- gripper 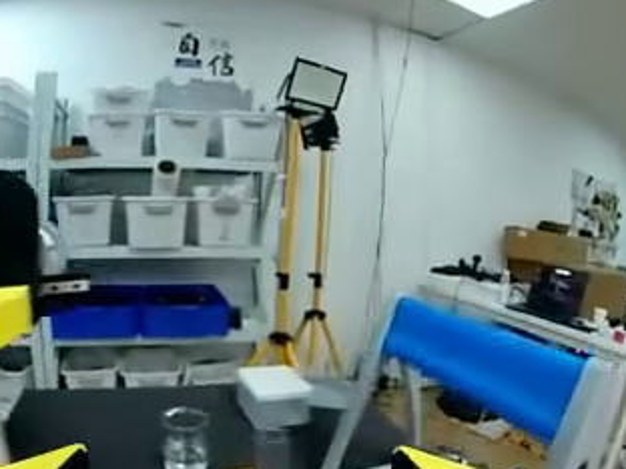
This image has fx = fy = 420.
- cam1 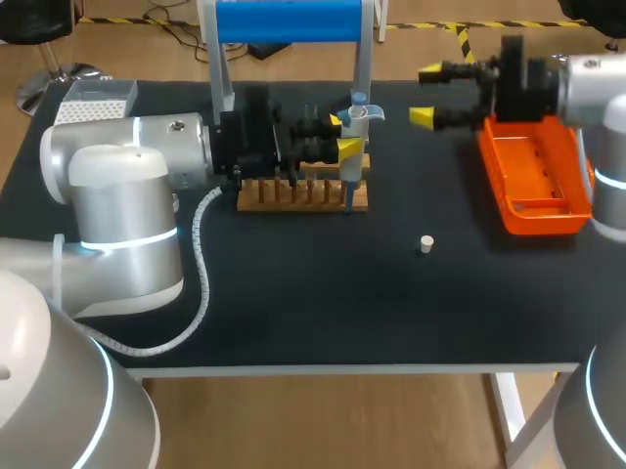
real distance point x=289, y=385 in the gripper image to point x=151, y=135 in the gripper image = 1.67 m
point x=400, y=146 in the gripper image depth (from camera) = 2.92 m
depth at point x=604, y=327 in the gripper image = 1.60 m
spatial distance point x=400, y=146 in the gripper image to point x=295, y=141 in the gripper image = 1.21 m
